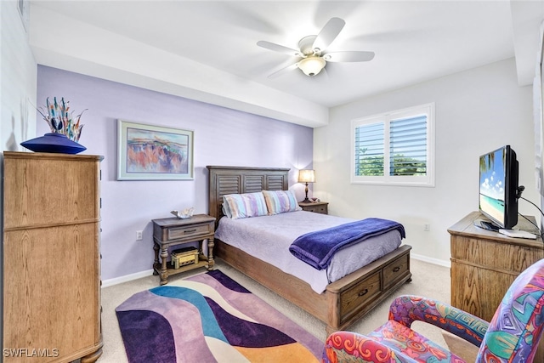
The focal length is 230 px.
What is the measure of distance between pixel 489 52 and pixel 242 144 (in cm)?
345

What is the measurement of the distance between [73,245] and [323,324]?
2.07 m

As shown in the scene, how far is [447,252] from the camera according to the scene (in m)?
3.33

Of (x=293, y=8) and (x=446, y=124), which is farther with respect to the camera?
(x=446, y=124)

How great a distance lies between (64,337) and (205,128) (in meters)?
2.76

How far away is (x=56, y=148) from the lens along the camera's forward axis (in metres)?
1.55

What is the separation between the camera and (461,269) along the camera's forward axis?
1527 mm

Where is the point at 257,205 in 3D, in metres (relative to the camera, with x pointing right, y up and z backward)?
(-0.22, -0.37, -3.50)

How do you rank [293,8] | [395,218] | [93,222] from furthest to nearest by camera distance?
[395,218] > [293,8] > [93,222]

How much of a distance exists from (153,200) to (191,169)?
0.66 m

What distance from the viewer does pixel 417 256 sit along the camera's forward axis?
3.61 meters

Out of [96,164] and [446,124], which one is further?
[446,124]

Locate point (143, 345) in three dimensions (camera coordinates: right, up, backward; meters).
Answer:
(-1.00, -1.28, -1.77)

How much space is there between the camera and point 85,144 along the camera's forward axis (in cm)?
260

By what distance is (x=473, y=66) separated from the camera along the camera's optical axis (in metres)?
3.05

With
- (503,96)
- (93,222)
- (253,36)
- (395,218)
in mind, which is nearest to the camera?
(93,222)

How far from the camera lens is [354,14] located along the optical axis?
208cm

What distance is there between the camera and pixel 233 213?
330cm

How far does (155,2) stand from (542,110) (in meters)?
3.18

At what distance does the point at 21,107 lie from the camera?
1833mm

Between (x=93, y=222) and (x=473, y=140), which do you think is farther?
(x=473, y=140)

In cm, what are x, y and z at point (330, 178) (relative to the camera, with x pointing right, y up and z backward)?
(124, 5, -484)

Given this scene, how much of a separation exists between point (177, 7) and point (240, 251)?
264 cm
